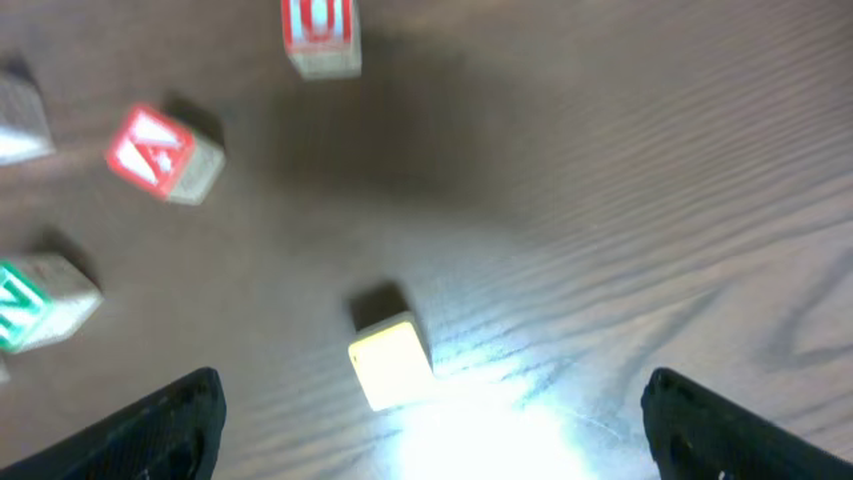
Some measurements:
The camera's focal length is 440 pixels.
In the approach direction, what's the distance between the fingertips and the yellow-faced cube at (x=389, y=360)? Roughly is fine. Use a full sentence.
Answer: The approach-axis offset between the TCP and the yellow-faced cube at (x=389, y=360) is 0.08 metres.
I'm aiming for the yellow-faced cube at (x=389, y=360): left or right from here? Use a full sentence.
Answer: Relative to my fingers, the yellow-faced cube at (x=389, y=360) is on my left.
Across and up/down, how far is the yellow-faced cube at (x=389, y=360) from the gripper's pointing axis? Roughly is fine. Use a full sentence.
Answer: To center the yellow-faced cube at (x=389, y=360) on the tool axis, the gripper moves 0.02 metres left and 0.06 metres down.
